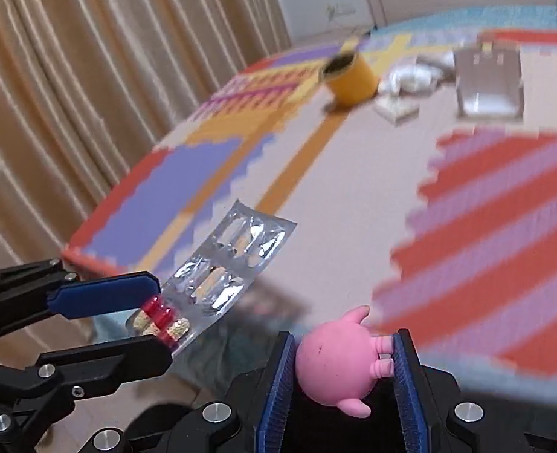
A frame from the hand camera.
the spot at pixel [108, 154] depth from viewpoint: 138 centimeters
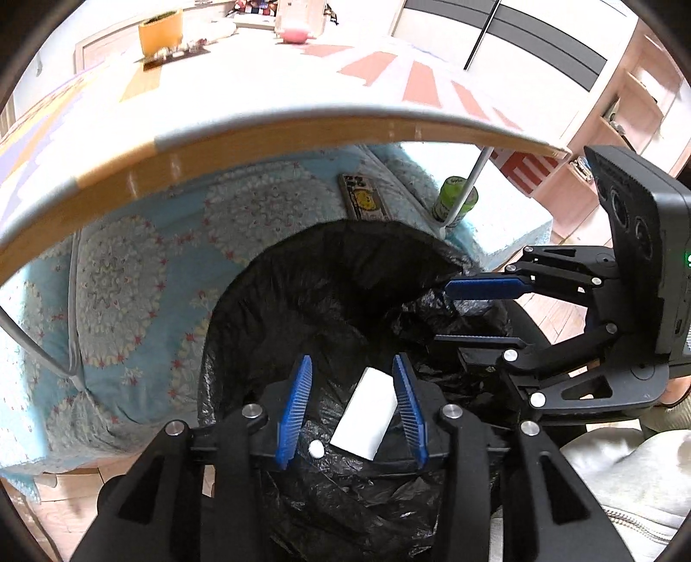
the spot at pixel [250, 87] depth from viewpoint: 8 centimeters
